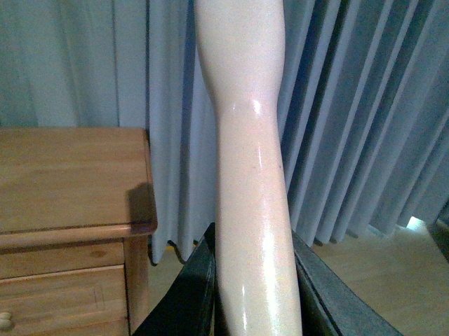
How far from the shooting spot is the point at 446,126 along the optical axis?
1107 mm

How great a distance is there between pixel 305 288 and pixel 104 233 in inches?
16.12

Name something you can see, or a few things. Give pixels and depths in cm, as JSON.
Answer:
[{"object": "upright pale handle", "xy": [245, 140], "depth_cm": 9.0}]

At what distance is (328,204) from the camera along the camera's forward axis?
1135 mm

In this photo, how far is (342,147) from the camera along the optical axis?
0.976m

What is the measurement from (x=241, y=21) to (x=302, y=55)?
796mm

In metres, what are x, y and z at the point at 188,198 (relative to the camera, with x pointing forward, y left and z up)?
(0.910, 0.117, -0.088)

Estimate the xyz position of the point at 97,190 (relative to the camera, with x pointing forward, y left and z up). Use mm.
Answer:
(495, 226, -35)

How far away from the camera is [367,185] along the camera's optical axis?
1.168 metres

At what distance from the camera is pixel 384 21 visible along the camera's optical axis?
772 millimetres

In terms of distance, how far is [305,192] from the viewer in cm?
108.5

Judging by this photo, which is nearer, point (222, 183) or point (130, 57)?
point (222, 183)

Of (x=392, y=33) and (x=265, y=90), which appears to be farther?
(x=392, y=33)

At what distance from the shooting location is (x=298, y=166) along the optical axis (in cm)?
98.8

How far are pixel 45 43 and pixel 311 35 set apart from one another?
0.669m

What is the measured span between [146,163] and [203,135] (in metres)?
0.276

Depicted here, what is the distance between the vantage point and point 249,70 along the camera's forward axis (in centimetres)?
9.8

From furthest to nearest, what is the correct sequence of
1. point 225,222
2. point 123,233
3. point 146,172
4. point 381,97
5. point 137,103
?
point 381,97
point 137,103
point 146,172
point 123,233
point 225,222
